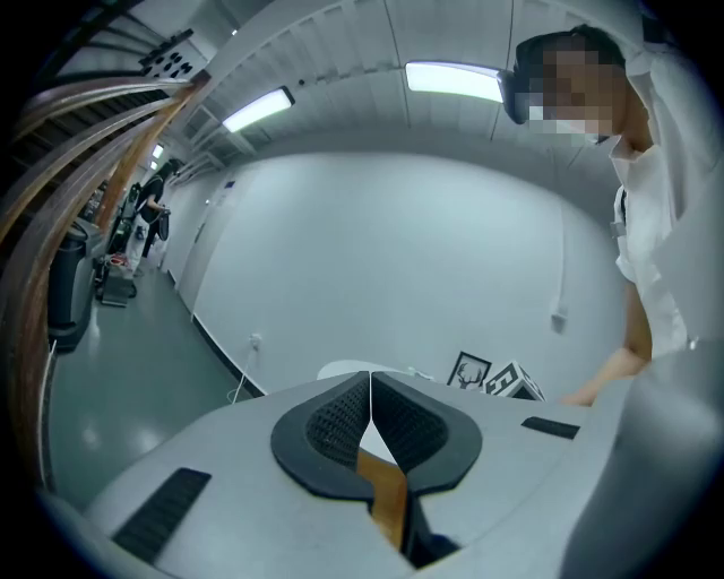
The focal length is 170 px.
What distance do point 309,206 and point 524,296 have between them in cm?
157.1

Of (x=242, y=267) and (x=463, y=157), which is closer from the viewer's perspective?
(x=463, y=157)

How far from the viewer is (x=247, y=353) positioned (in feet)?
3.697

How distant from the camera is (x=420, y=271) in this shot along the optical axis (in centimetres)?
91.9

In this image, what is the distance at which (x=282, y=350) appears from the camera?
1.047 m

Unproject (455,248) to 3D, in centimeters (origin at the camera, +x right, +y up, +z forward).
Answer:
(50.0, 22.7, 89.1)

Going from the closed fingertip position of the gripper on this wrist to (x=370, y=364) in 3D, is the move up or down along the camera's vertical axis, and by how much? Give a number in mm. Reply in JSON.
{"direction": "down", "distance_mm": 287}

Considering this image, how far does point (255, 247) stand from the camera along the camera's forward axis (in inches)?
52.12

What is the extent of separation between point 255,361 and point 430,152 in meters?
2.081

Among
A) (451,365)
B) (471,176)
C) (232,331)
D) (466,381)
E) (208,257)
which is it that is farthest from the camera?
(208,257)

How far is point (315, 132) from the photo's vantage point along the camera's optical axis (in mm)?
1520

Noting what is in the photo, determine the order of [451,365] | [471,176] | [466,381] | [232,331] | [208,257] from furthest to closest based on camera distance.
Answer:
[208,257]
[232,331]
[471,176]
[451,365]
[466,381]

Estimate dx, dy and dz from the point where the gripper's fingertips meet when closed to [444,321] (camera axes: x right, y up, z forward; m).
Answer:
(0.392, -0.121, 0.724)

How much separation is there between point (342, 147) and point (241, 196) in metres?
1.313

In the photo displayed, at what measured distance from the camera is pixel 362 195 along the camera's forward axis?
1.128 metres

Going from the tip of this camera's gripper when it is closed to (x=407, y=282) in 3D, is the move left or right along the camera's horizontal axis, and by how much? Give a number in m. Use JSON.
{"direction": "right", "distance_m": 0.218}

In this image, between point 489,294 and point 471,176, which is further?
point 471,176

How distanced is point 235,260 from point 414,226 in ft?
5.170

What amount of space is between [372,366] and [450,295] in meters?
0.537

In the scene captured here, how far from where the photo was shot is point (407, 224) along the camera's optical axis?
99.3cm

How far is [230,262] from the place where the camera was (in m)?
1.394

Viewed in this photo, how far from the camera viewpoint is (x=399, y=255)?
0.968 meters

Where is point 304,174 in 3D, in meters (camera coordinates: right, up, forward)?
(-0.570, 1.050, 1.356)

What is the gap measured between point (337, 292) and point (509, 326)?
98.5cm

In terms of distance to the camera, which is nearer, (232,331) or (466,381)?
(466,381)

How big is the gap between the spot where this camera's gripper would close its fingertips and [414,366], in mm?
835

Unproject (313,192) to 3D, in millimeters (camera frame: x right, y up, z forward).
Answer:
(-434, 786, 1265)
